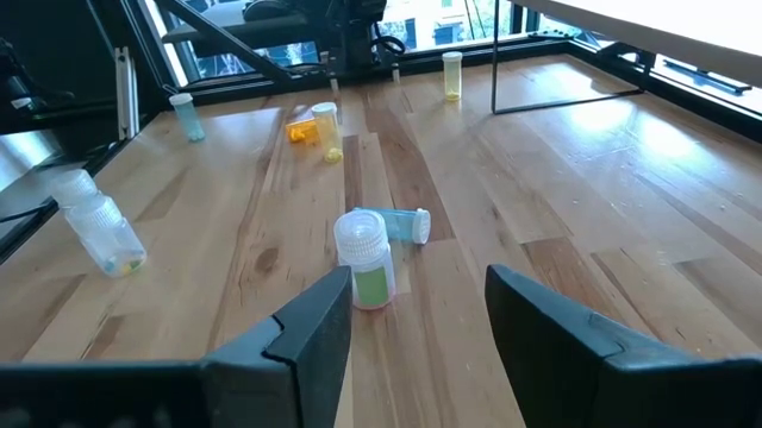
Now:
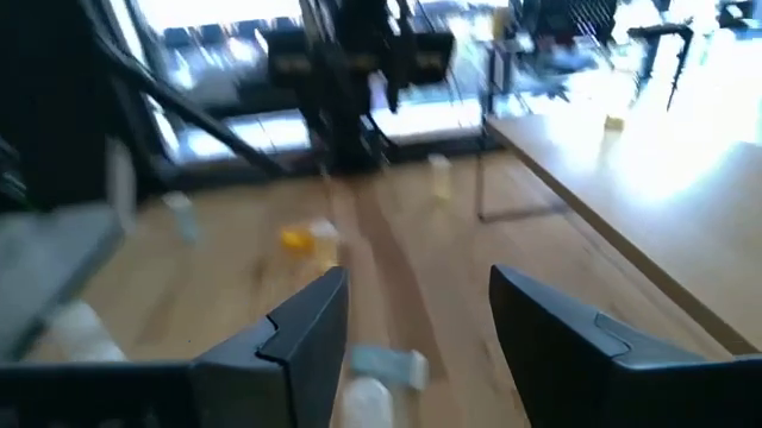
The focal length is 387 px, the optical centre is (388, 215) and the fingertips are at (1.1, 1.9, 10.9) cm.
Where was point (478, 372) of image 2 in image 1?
[487, 232]
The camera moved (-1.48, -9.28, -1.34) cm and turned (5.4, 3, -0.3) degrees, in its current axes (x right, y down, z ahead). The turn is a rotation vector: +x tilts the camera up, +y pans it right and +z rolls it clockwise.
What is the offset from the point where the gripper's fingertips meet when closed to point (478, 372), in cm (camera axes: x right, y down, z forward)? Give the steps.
Same point in image 1: (487, 232)
Lens distortion: small
Without the rotation = (487, 232) rotated by (-5.4, -3, 0.3) degrees = (466, 269)
Parallax in y = 269 - 372 = -103 px
Pixels from centre = 269 - 215 = 54 px
Depth = (focal length × move down - pixels from centre × move ahead) / parallax = (387 × (-9.28) - 54 × (-1.34)) / (-103) = (-3591.36 - (-72.36)) / (-103) = -3519 / (-103) = 34.2 cm
Right of the camera = (x - centre x) × depth / focal length = (478 - 388) × 34.2 / 387 = 8.0 cm
Down from the camera = (y - centre y) × depth / focal length = (372 - 215) × 34.2 / 387 = 13.9 cm
From the fingertips = (right, down, depth) - fingertips = (8.0, 13.9, 34.2) - (1.1, 1.9, 10.9) = (6.9, 12.0, 23.3) cm
Between the fingers? no
